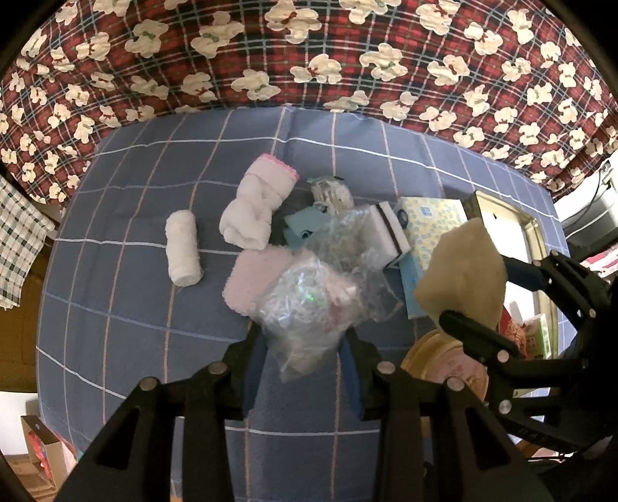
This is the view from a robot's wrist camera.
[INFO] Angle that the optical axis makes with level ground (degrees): 66°
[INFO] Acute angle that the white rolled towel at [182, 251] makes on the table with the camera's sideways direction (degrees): 73°
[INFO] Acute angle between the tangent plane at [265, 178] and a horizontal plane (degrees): 27°
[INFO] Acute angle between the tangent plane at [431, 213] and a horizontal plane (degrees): 4°
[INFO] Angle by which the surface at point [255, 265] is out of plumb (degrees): 88°
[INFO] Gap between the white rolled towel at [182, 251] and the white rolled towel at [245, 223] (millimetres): 33 mm
